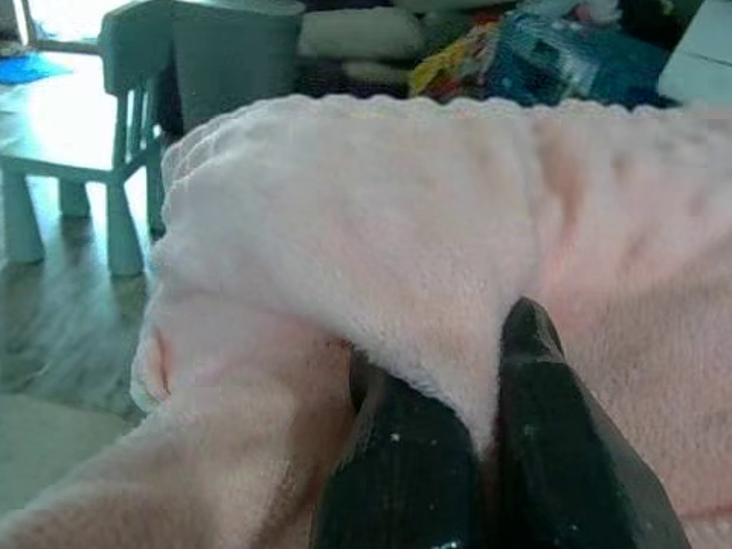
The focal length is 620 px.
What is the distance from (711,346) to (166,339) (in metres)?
0.09

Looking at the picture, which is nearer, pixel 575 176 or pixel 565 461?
pixel 565 461

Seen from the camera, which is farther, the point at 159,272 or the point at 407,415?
the point at 159,272

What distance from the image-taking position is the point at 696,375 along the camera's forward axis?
0.09m

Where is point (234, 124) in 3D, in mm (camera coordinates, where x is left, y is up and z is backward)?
(27, 31, -129)

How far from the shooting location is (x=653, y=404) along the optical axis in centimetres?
9.0

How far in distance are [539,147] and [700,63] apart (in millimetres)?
1188

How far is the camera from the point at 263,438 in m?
0.08

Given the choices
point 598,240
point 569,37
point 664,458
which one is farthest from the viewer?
point 569,37

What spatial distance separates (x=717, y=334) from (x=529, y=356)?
0.149ft

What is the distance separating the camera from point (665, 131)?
14.8 centimetres

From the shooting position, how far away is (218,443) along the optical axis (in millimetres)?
81

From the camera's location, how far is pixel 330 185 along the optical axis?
0.313 ft

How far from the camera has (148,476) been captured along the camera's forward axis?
2.93 inches

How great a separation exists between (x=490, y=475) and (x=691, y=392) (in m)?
0.04

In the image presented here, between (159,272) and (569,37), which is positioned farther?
(569,37)

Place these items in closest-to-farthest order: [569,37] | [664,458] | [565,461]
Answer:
[565,461]
[664,458]
[569,37]

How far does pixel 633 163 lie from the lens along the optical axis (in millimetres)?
128

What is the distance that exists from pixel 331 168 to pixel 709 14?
1.28m

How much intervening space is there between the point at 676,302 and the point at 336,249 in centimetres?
6.1

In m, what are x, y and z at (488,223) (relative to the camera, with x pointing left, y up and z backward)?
(-0.019, 0.008, -0.094)

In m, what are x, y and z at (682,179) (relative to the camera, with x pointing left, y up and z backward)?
(-0.065, 0.020, -0.123)

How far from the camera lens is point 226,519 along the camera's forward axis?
72mm
